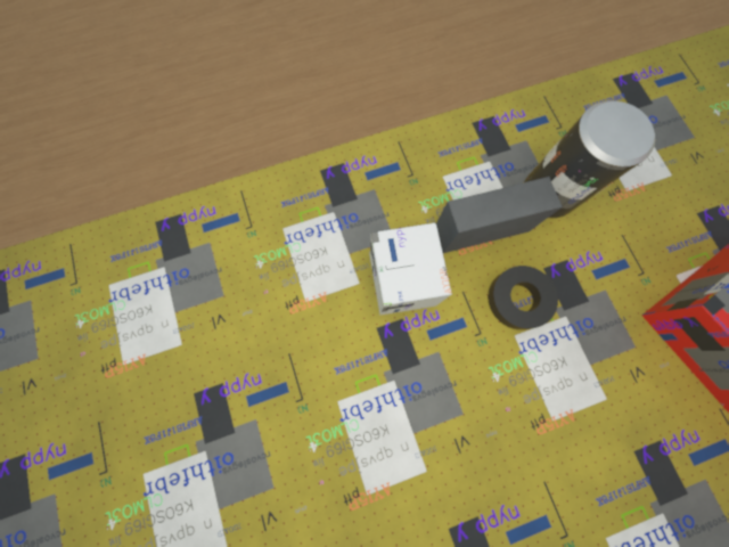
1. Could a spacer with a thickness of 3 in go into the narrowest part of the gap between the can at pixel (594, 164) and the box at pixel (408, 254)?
yep
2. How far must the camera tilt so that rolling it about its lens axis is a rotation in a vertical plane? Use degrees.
around 76 degrees
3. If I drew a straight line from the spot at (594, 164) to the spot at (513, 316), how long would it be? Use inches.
around 6 in
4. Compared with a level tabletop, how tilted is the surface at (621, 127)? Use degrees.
around 0 degrees
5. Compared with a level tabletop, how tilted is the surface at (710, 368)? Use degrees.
around 90 degrees
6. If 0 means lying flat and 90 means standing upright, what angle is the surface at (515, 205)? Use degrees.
around 0 degrees
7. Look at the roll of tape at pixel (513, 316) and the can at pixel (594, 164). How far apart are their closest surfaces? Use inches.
around 3 in
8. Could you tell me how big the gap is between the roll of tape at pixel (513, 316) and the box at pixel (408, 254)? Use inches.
around 2 in
